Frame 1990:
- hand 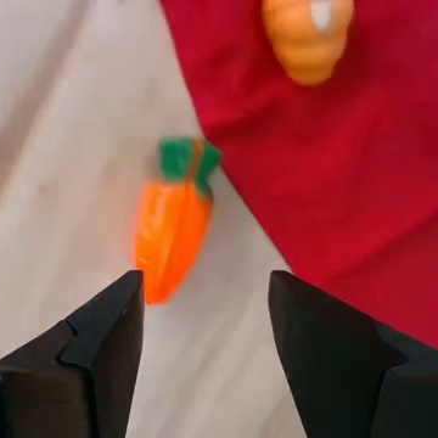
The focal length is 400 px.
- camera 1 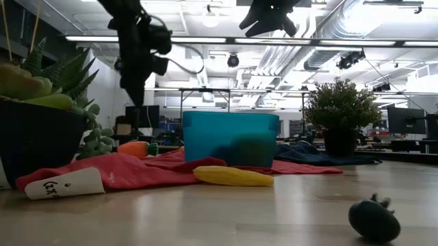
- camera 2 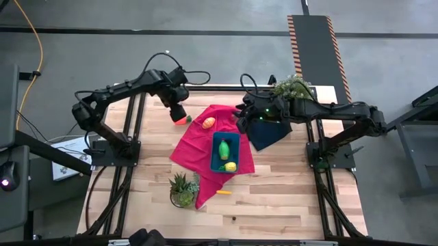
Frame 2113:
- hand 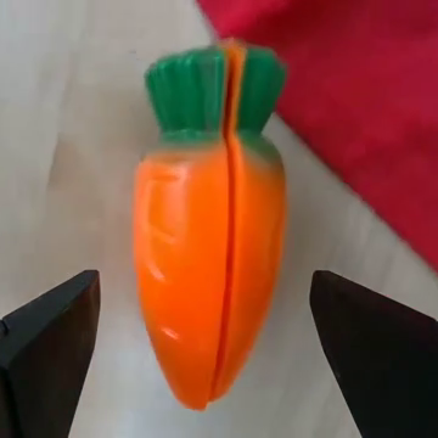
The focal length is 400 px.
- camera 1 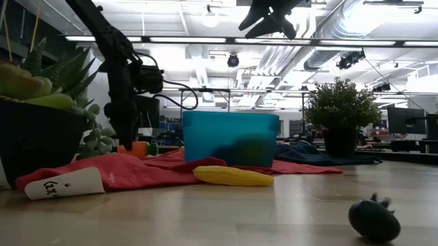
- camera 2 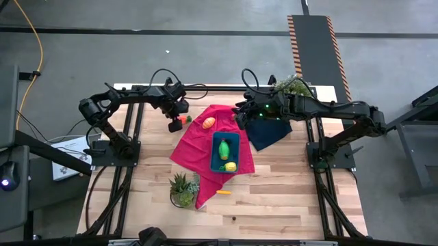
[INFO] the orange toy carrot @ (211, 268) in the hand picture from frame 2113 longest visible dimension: 3.4 inches
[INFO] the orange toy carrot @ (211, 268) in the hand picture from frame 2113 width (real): 1.4 inches
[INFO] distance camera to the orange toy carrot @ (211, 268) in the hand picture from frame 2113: 3.4 inches
